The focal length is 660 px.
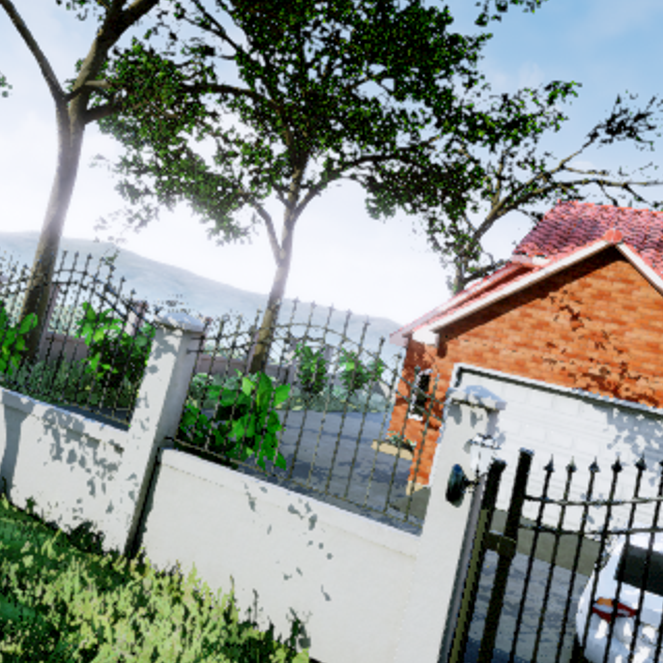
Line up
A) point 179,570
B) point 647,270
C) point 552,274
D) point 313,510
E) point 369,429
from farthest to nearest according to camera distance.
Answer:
point 369,429 → point 552,274 → point 647,270 → point 179,570 → point 313,510

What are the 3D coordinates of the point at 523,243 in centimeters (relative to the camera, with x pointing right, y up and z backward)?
(571, 265, -1911)

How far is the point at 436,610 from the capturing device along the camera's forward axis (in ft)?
18.3

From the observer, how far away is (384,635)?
19.2 feet

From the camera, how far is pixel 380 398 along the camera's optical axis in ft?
120

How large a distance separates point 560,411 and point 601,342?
153 centimetres

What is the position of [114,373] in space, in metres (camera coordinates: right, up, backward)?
(-5.20, -0.95, -16.63)

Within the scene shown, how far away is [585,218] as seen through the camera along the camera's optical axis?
2111 cm

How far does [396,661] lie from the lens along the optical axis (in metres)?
5.66

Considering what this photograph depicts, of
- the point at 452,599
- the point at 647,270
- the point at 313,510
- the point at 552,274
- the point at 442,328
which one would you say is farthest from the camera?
the point at 442,328

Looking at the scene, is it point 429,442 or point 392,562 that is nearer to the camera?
point 392,562

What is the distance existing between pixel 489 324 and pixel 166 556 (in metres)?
8.41

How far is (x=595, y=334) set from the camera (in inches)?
490

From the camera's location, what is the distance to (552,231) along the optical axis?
66.7ft

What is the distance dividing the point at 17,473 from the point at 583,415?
9502mm

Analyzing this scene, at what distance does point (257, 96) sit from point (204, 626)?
15.0 m

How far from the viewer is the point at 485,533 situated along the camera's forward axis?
5.59 m

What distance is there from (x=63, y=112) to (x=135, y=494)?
11800mm

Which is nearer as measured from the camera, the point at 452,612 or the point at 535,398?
the point at 452,612

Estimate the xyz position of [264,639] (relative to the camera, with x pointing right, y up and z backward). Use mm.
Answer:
(-565, -2674, -6168)

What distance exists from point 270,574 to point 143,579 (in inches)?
43.8

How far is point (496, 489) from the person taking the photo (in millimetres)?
5594

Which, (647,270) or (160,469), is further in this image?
(647,270)
